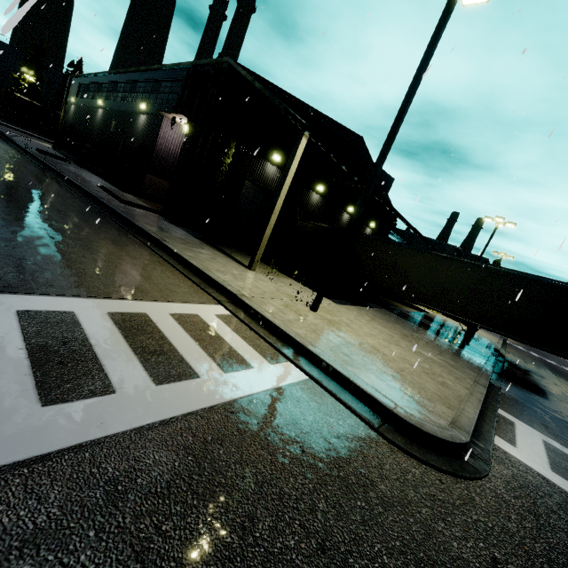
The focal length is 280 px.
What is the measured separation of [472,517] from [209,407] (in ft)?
11.2

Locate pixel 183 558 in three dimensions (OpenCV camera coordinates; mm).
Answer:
(-684, 1865, 1929)

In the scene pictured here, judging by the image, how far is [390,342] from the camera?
889 centimetres

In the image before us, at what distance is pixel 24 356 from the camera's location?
302 cm

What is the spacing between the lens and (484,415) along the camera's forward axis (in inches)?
260

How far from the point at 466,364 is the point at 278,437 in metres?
9.69

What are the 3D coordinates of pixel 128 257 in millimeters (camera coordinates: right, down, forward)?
(-4053, -681, 7391)

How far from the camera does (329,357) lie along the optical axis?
18.5 ft

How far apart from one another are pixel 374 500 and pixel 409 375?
401cm

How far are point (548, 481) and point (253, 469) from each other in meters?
5.64

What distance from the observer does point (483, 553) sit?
2965mm

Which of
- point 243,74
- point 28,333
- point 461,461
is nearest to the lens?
point 28,333

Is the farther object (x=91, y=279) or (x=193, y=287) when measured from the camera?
(x=193, y=287)

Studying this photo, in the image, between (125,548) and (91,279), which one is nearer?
(125,548)

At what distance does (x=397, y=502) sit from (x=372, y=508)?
0.42m

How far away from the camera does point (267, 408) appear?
3811 millimetres

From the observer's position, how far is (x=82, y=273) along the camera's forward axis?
543 cm

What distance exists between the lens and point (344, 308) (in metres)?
11.2

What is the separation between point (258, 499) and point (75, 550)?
1.35 metres

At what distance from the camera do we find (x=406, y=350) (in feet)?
28.7

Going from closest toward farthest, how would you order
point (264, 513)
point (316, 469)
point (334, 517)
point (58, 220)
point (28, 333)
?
point (264, 513) < point (334, 517) < point (316, 469) < point (28, 333) < point (58, 220)

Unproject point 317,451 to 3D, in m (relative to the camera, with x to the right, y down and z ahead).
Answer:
(0.40, 2.01, 3.42)

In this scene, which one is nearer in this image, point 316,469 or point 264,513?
point 264,513
